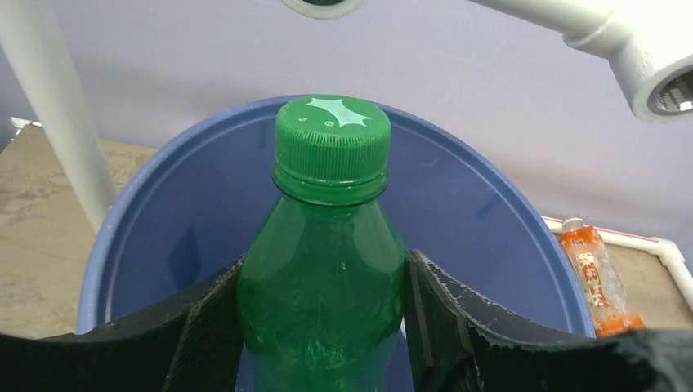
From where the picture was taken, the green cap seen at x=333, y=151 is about 9 cm away.
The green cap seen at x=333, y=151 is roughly 3 cm across.
